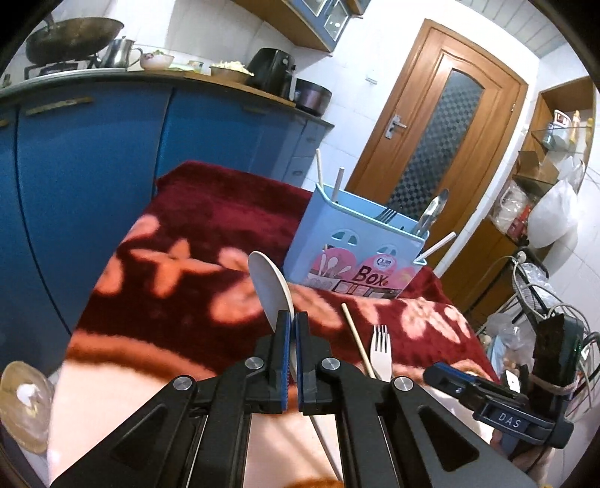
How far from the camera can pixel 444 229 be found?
1350mm

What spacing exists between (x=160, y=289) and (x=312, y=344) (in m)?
0.16

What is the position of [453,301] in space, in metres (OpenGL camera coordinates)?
(0.885, -0.247, -1.062)

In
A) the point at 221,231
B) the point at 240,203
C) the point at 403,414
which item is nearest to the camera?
the point at 403,414

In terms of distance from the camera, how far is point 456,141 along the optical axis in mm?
1091

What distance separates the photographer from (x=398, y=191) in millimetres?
1408

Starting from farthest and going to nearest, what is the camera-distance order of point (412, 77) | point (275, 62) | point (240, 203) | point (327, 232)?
point (412, 77), point (275, 62), point (240, 203), point (327, 232)

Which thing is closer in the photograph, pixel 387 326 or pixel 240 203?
pixel 387 326

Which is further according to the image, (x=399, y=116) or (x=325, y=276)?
(x=399, y=116)

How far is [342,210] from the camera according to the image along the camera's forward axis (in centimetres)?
22.4

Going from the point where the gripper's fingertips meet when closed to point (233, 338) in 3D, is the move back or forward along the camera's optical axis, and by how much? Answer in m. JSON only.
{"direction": "forward", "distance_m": 0.053}

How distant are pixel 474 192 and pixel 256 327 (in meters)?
1.63

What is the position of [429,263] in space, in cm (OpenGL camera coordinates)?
(97.1, -4.8, -147.9)

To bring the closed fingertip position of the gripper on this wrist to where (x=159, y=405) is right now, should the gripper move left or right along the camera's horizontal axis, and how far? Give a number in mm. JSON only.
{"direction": "left", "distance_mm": 42}

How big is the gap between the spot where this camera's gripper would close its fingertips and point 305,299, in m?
0.12

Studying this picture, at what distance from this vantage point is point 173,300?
0.19 m

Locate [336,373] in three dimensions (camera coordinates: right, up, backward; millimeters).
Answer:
(15, -41, -73)

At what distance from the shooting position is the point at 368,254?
26.0 centimetres

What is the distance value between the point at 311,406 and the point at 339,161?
1614 millimetres

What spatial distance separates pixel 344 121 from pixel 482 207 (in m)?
1.11

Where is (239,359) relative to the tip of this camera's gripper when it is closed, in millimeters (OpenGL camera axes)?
(-45, -47, -40)

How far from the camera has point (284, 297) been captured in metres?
0.12

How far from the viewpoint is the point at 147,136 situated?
1.359ft

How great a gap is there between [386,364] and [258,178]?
0.45m

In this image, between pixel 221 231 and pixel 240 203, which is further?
pixel 240 203

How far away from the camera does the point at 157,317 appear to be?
166 mm

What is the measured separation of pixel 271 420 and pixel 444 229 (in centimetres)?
162.8
